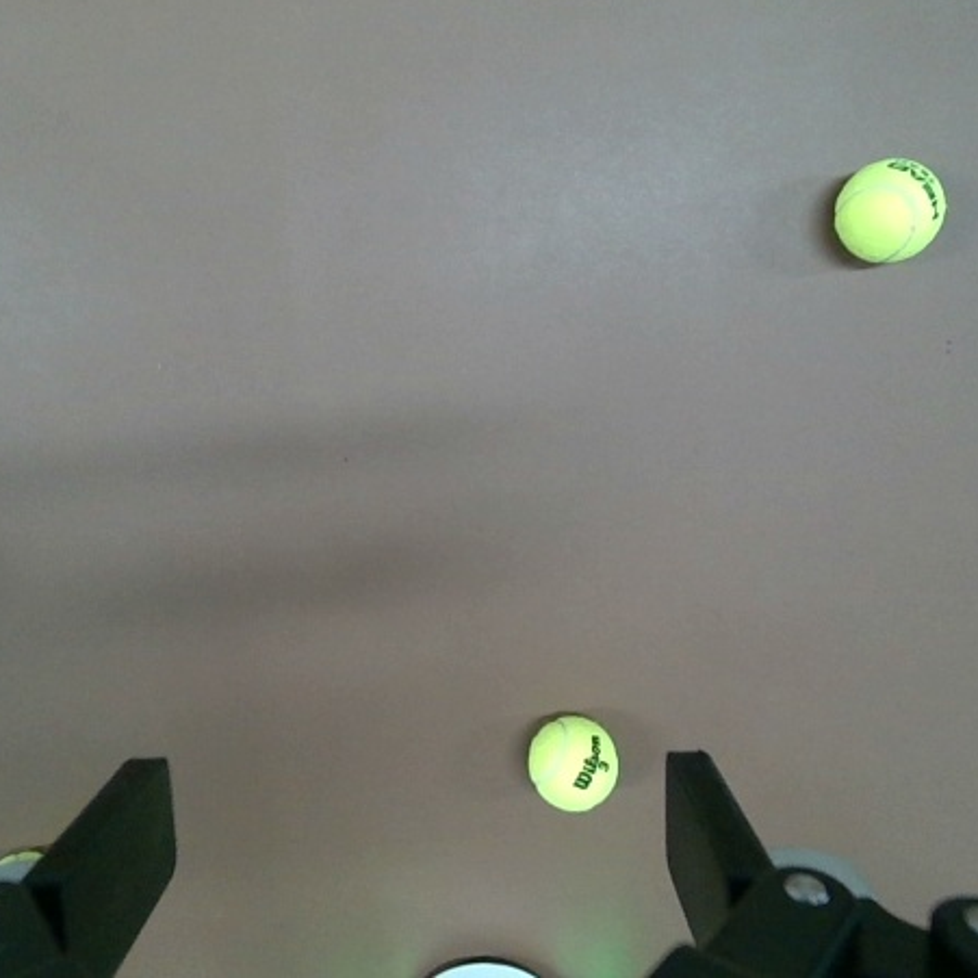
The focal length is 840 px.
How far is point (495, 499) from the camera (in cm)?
63.4
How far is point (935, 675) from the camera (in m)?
0.65
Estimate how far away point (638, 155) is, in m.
0.58
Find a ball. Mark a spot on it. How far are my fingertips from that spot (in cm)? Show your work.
Where the fingertips would meet: pixel (420, 766), depth ~ 16.4 cm
Ball: pixel (892, 207), depth ~ 52.8 cm
Ahead = object depth - fingertip depth = 52.8 - 16.4 = 36.4 cm
Right of the fingertips ~ 27.4 cm
Down from the fingertips ~ -22.1 cm
Straight-line distance = sqrt(ahead**2 + right**2 + down**2) = sqrt(36.4**2 + 27.4**2 + (-22.1)**2) = 50.6 cm
